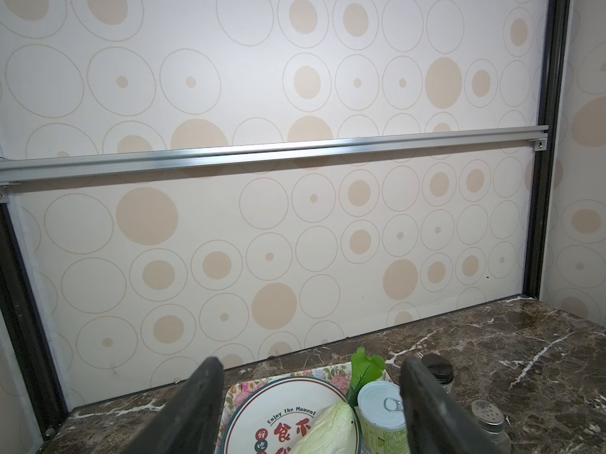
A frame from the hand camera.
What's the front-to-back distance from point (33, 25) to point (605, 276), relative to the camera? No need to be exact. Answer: About 7 in.
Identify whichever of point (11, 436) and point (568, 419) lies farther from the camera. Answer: Point (11, 436).
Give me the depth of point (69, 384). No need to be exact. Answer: About 20 in.
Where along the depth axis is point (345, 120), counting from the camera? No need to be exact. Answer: About 22 in.
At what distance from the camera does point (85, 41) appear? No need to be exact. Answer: About 17 in.
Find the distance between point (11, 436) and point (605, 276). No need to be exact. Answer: About 49 in.
